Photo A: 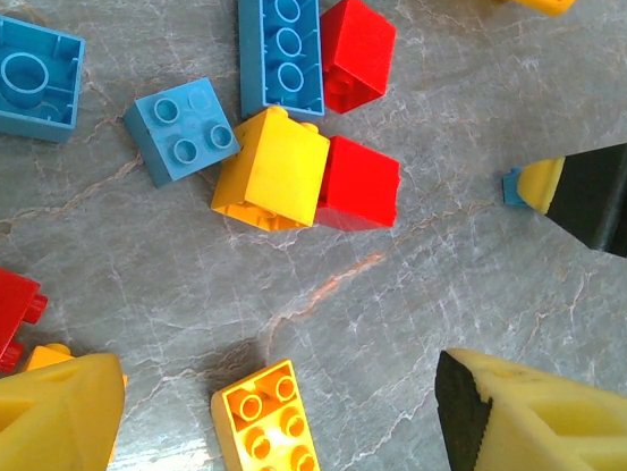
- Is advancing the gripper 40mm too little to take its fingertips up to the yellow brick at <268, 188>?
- Yep.
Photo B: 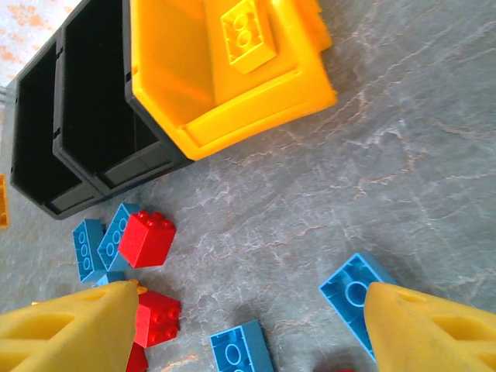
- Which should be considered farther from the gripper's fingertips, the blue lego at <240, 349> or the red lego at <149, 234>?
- The red lego.
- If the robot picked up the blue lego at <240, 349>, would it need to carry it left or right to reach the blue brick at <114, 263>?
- Left.
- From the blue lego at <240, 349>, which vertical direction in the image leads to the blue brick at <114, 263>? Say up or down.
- Up.
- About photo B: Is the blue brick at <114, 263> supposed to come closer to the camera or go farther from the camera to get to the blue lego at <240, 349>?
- Closer.
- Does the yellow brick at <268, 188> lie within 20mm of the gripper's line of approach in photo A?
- Yep.
